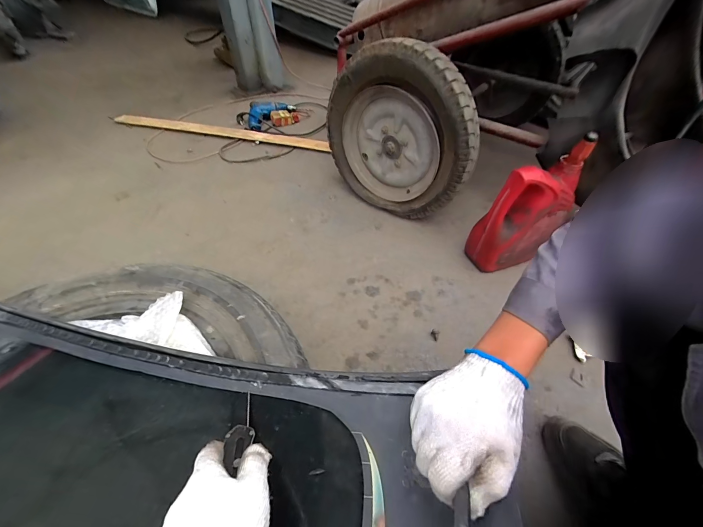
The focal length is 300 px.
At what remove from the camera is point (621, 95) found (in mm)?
707

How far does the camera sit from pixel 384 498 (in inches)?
11.70

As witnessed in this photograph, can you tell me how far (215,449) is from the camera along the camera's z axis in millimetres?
300

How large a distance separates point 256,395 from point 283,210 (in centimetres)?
72.3

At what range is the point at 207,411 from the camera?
37.3cm

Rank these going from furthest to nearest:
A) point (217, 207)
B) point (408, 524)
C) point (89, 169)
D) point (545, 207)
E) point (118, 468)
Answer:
point (89, 169) > point (217, 207) > point (545, 207) > point (118, 468) > point (408, 524)

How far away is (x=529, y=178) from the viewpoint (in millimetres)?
647

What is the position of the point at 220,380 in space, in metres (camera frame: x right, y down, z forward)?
(-0.171, 0.153, 0.392)

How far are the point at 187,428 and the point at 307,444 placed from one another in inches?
5.90

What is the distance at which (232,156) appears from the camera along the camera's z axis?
47.67 inches

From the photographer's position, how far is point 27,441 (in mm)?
355

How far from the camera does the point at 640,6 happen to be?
592 mm

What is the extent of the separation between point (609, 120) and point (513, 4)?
37.5 cm

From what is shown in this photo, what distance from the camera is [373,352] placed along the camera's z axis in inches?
26.14

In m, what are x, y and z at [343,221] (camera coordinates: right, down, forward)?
(-0.025, -0.135, 0.963)

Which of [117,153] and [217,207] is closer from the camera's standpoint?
[217,207]

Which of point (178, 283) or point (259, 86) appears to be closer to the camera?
point (178, 283)

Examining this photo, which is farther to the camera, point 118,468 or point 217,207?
point 217,207

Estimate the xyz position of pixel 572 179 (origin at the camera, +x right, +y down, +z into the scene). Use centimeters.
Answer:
(50.6, -19.2, 68.9)

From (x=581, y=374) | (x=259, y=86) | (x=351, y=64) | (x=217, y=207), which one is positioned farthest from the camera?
(x=259, y=86)

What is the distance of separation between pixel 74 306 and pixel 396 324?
1.980 ft

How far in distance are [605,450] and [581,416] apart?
0.081m

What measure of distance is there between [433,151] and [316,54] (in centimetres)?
215.0
